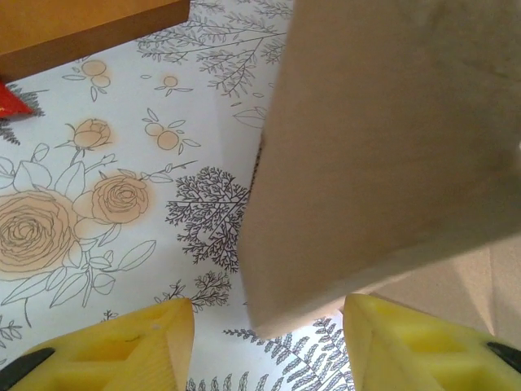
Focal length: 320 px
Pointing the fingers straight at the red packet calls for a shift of 4.9 inches left and 1.7 inches up.
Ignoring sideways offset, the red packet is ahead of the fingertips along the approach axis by 3.4 inches.
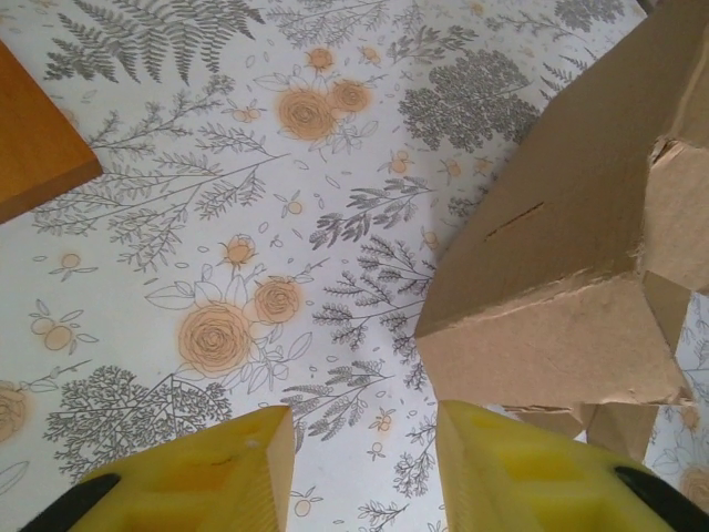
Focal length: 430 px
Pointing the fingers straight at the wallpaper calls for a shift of 1.7 inches left and 0.5 inches up.
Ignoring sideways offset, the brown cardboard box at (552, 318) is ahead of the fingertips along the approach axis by 2.5 inches.
